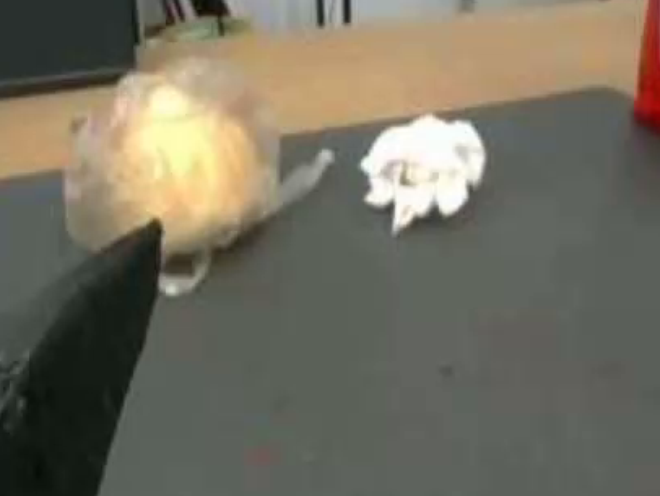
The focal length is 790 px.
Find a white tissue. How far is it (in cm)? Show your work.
Location: (425, 166)
Edge pixels: (370, 186), (483, 152)
Size in pixels = √((483 − 370)² + (186 − 152)²) = 118 px
True size ≈ 6.2 cm
Distance from the camera = focal length × true size / size in pixels = 790 × 6.2 / 118 = 41.5 cm
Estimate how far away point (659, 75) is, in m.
0.500
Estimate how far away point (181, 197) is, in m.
0.353
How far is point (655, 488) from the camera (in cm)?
25.2
